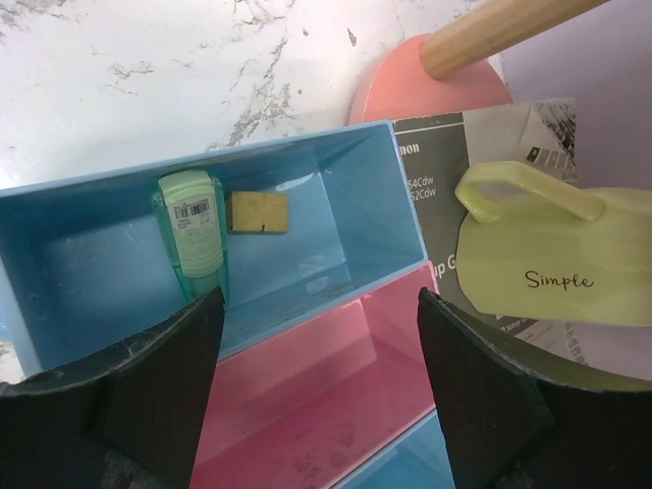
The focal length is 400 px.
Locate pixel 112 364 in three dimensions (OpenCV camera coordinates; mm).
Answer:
(-44, 25, 82)

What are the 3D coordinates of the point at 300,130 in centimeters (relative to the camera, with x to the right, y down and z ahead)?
(-1.5, -7.2, 25.0)

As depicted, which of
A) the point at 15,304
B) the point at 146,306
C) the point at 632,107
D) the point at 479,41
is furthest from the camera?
the point at 632,107

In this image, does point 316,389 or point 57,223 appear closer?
point 57,223

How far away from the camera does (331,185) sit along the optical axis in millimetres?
248

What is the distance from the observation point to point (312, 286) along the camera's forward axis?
24.0 centimetres

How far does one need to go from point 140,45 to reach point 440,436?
0.272 metres

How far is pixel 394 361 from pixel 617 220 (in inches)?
5.73

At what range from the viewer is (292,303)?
202mm

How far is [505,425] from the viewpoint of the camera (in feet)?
0.253

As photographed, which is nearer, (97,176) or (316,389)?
(97,176)

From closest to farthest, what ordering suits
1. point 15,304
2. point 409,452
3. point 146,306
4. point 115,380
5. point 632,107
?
point 115,380 < point 15,304 < point 146,306 < point 409,452 < point 632,107

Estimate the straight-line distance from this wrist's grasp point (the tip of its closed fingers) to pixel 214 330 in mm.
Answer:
39

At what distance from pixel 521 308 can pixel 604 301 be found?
0.049 metres

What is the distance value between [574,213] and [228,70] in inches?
8.00

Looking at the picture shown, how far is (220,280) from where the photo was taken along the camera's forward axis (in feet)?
0.615

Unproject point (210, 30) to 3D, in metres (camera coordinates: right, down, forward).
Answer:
(-0.063, -0.120, 0.220)

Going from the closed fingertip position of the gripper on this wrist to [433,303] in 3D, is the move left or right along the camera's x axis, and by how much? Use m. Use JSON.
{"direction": "right", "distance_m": 0.038}

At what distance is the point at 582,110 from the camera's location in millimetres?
324

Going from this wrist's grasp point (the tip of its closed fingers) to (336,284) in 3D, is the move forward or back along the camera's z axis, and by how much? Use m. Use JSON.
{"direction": "forward", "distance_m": 0.079}

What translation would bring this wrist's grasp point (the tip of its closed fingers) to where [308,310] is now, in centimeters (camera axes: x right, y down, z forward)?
(-0.5, 0.7, 2.1)

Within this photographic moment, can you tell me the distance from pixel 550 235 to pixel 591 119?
0.557 feet

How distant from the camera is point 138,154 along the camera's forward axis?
0.654 feet

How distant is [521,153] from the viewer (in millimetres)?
287

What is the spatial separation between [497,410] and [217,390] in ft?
0.549

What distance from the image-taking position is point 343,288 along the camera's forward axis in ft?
0.657
